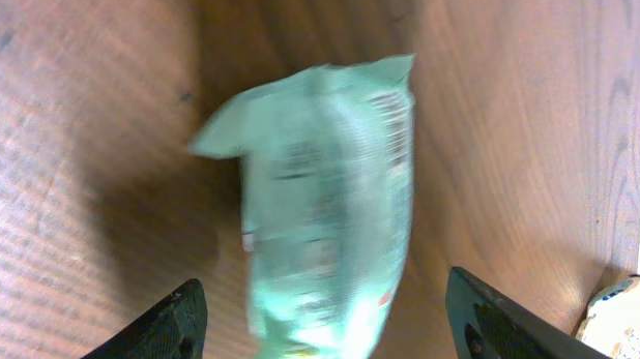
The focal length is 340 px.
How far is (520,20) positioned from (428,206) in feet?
0.373

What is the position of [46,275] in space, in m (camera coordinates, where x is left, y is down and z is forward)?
(0.071, 0.025, 0.086)

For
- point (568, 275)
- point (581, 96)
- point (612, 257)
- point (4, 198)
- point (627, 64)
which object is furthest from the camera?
point (612, 257)

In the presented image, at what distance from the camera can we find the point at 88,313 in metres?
0.094

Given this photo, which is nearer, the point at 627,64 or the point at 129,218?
the point at 129,218

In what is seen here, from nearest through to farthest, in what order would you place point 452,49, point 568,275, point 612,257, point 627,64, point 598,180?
1. point 452,49
2. point 627,64
3. point 598,180
4. point 568,275
5. point 612,257

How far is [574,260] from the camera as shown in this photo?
37.1 cm

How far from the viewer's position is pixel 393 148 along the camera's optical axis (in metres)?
0.099

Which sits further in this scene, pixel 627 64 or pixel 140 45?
pixel 627 64

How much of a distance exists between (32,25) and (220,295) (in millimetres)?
92

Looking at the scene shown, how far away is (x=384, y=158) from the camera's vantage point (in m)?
0.095

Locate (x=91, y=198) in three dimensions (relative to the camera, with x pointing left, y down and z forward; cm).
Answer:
(6.0, 0.5, 8.7)

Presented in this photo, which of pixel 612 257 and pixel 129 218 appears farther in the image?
pixel 612 257

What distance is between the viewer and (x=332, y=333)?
95 mm

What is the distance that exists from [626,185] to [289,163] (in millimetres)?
508

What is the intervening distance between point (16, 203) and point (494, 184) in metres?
0.228

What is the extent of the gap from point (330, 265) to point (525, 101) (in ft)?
0.614

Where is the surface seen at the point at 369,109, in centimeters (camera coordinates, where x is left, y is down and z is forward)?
(-1.4, -2.0, 9.4)

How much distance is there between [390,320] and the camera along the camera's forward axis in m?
0.185

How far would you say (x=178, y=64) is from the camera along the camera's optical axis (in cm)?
9.1

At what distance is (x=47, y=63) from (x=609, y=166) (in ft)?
1.503

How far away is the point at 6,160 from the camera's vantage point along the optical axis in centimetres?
7.6

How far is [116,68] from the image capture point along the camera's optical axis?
0.272ft
